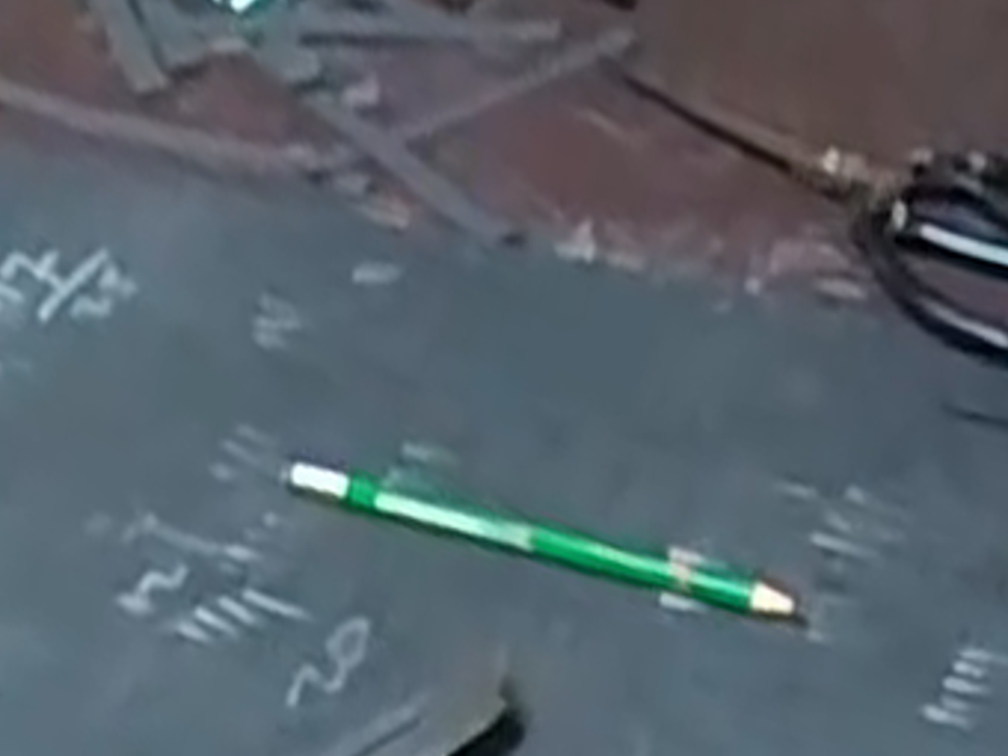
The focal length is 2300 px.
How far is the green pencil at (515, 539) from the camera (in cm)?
58.3
